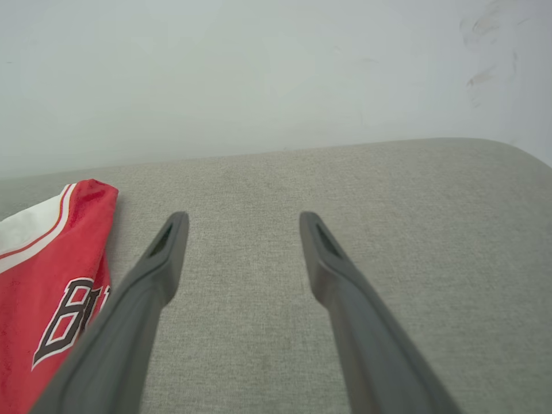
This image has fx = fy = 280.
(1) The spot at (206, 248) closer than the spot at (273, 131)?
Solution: yes
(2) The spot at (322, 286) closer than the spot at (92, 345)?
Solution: no
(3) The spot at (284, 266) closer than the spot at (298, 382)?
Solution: no
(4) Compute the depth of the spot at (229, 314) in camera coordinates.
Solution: 20.9 centimeters
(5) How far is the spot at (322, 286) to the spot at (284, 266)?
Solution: 15.7 centimeters
